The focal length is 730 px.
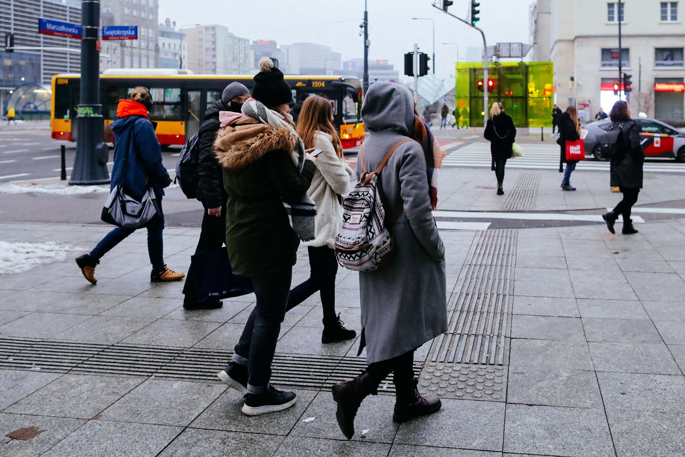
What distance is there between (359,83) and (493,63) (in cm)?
1502

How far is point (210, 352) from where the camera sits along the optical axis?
4852mm

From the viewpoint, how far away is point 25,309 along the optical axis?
5926 millimetres

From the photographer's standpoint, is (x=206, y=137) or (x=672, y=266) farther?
(x=672, y=266)

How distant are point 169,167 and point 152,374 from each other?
1768 cm

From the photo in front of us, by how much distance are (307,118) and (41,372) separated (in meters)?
2.32

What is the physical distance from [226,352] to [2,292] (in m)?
2.80

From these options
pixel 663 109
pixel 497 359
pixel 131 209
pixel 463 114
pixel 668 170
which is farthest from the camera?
pixel 663 109

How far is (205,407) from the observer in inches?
154

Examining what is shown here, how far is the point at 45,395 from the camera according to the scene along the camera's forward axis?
411 centimetres

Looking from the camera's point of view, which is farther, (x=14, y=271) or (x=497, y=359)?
(x=14, y=271)

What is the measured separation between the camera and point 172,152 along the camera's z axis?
92.0ft

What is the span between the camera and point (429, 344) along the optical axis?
5000mm

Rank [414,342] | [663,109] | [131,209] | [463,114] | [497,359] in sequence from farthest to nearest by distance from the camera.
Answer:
[663,109] → [463,114] → [131,209] → [497,359] → [414,342]

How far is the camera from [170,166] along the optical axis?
21859 millimetres

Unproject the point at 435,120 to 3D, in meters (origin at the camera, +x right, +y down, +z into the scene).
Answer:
(8.43, -9.83, 66.25)

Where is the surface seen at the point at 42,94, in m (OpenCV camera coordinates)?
(-26.70, -11.95, 64.69)

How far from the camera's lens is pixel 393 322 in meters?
3.48

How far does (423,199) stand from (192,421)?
5.37 ft

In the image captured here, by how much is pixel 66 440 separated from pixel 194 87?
24682 mm

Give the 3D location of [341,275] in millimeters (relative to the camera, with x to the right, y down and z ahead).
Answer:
(-12, 460, 7082)

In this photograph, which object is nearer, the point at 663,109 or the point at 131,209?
the point at 131,209

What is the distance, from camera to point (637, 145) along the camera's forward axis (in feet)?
29.4
